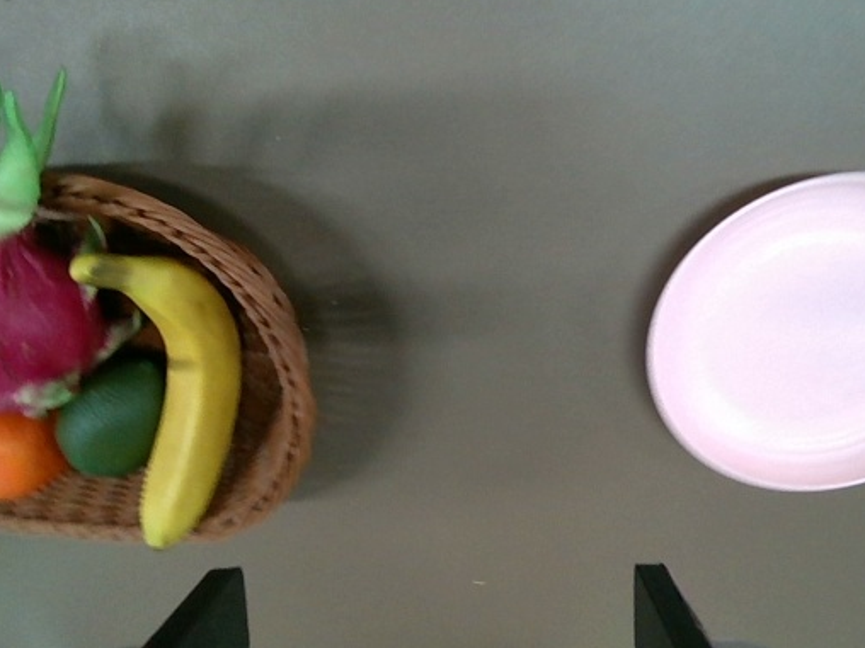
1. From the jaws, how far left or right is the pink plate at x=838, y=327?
The off-center distance of the pink plate from the gripper centerline is 22.0 centimetres right.
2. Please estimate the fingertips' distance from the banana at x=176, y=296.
The distance separating the banana from the fingertips is 26.8 centimetres.
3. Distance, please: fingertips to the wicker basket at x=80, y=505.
Measured at the fingertips, my distance to the wicker basket is 39.6 centimetres.
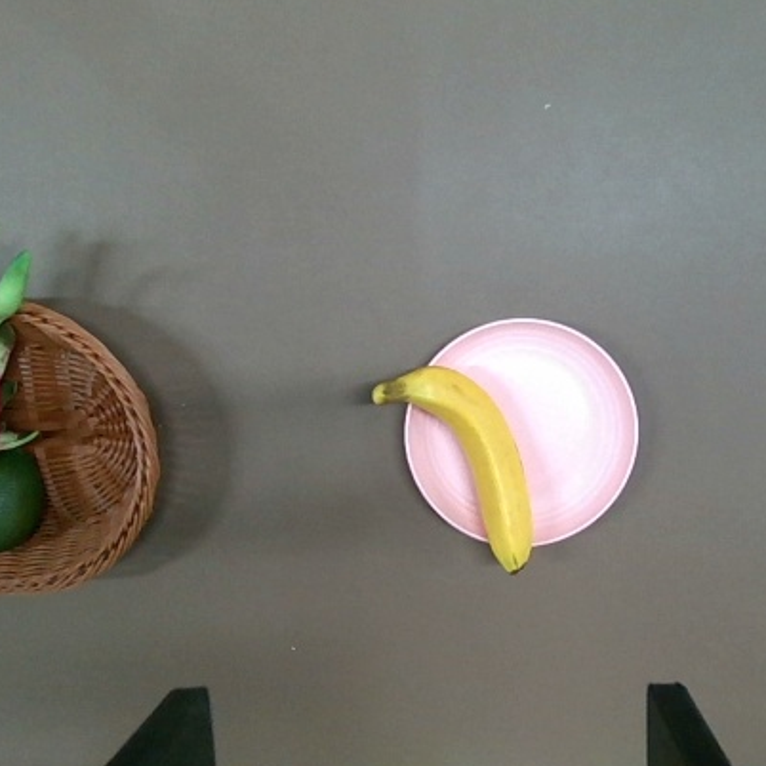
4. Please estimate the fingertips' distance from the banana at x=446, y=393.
The distance separating the banana from the fingertips is 44.3 centimetres.
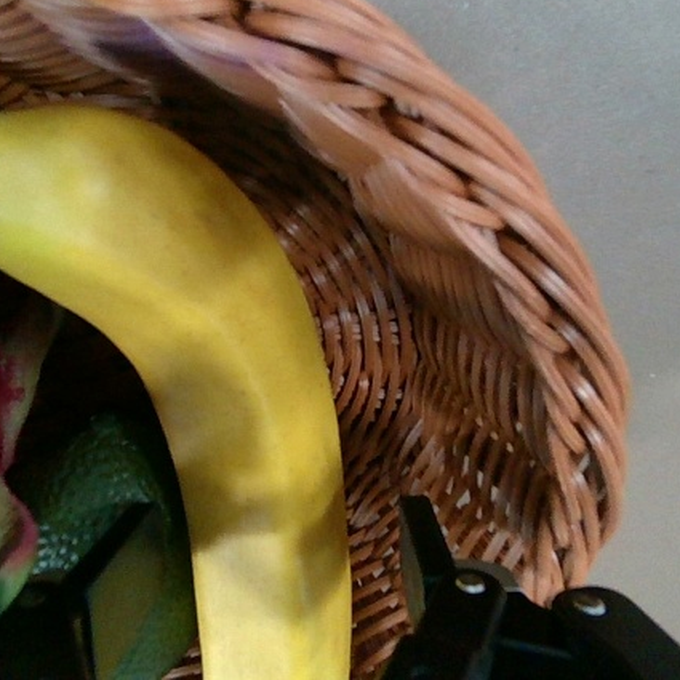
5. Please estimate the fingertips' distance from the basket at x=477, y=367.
The distance separating the basket from the fingertips is 6.8 centimetres.
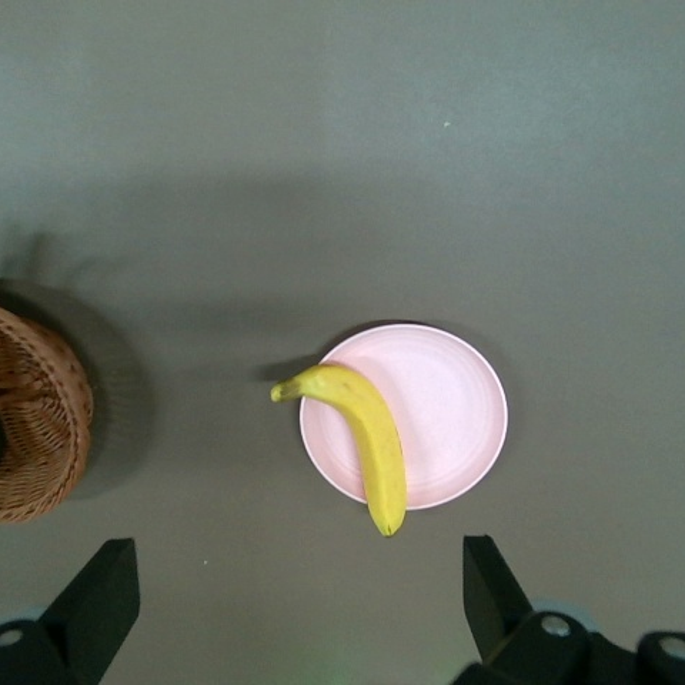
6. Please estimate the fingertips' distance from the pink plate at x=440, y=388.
The distance separating the pink plate from the fingertips is 38.2 centimetres.
